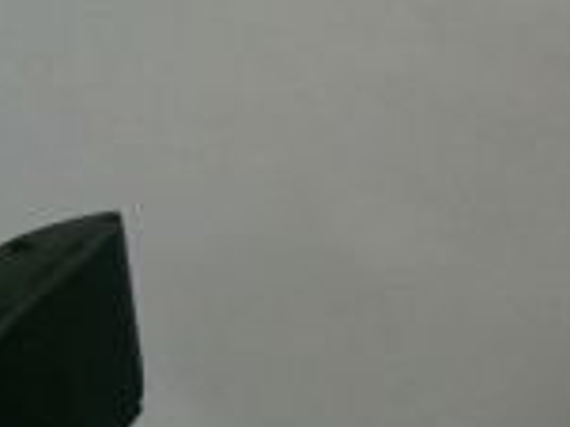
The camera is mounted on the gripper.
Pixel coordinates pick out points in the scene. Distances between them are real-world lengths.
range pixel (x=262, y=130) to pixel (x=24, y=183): 2.2 inches
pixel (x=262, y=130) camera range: 7.6 inches
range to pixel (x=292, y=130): 7.5 inches
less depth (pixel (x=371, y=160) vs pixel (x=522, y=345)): pixel (x=522, y=345)
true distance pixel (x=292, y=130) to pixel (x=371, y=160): 0.8 inches
